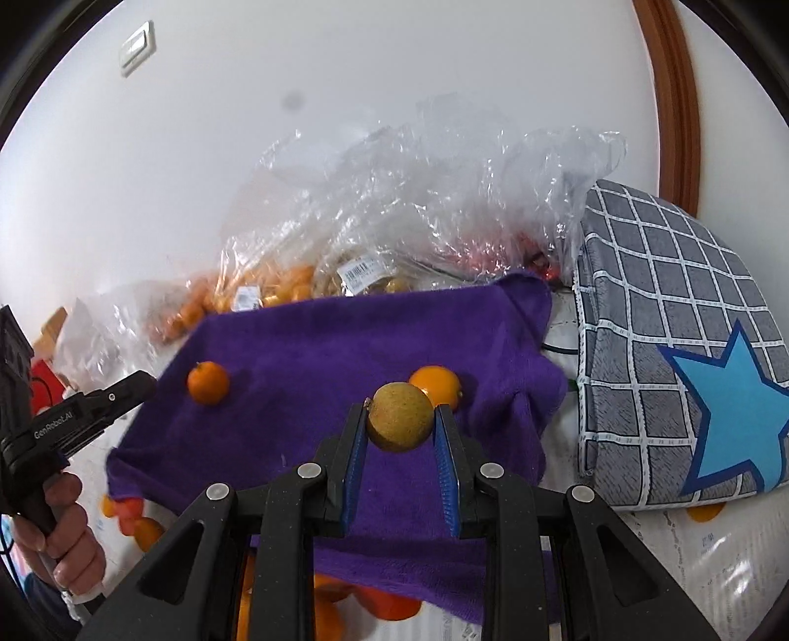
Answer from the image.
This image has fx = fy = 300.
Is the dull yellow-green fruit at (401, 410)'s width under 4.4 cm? yes
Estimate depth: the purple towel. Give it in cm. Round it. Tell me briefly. 26 cm from the camera.
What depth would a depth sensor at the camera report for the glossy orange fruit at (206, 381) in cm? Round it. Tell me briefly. Close to 23 cm.
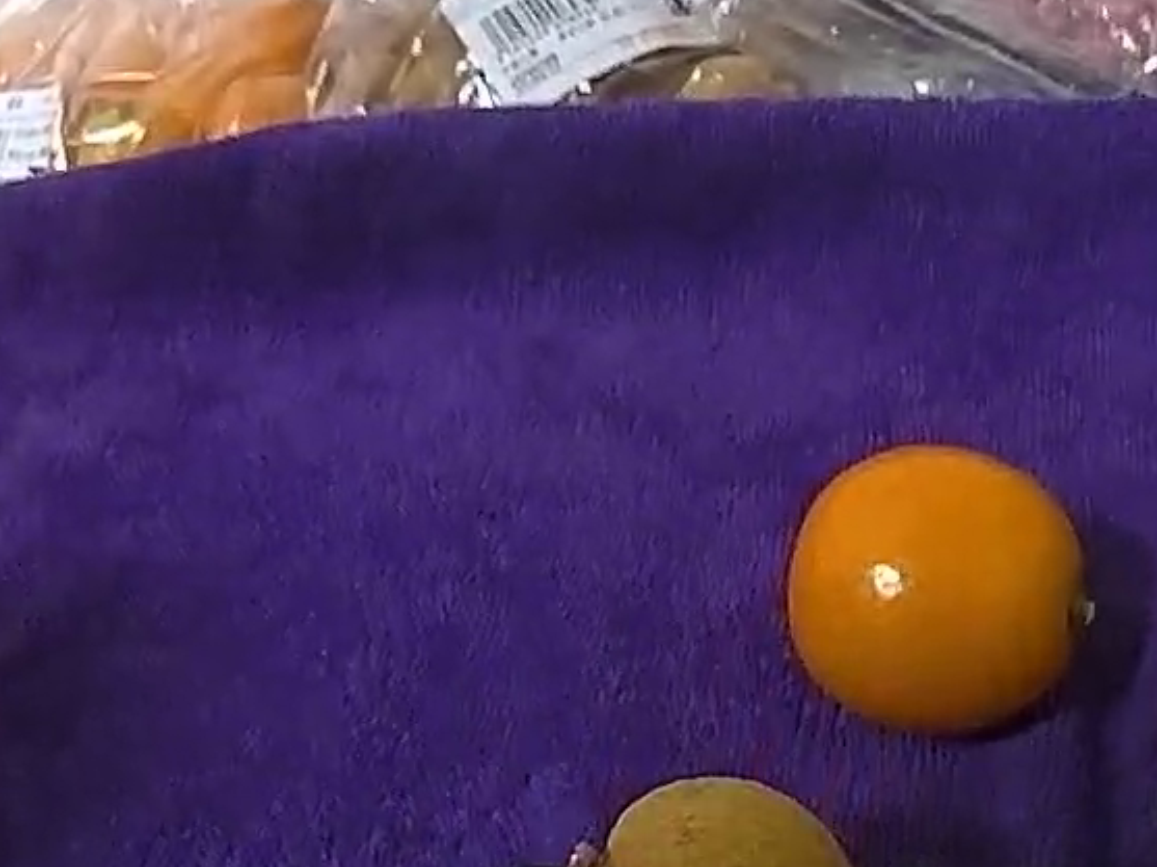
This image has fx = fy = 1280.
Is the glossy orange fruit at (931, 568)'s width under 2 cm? no
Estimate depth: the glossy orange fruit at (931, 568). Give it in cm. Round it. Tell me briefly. 14 cm from the camera.
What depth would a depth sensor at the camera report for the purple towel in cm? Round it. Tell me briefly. Close to 20 cm.
